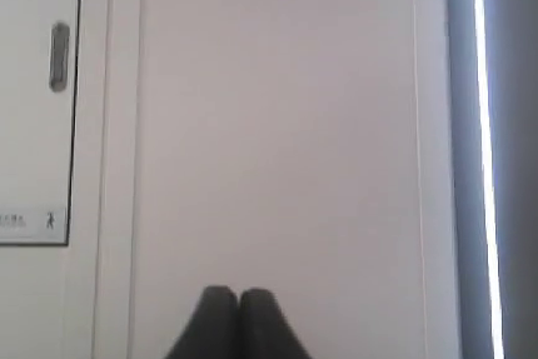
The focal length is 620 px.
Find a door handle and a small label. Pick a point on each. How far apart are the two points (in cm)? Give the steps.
Door handle: pixel (59, 58), depth ~ 100.3 cm
Small label: pixel (23, 222), depth ~ 98.4 cm
Gap in the image plane ~ 26.9 cm
Depth gap = 100.3 - 98.4 = 1.9 cm
Total distance = sqrt(gap in the image plane**2 + depth gap**2) = sqrt(26.9**2 + 1.9**2) = 27.0 cm
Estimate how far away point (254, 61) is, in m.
1.05
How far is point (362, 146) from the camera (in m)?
1.05
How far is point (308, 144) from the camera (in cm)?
104.8
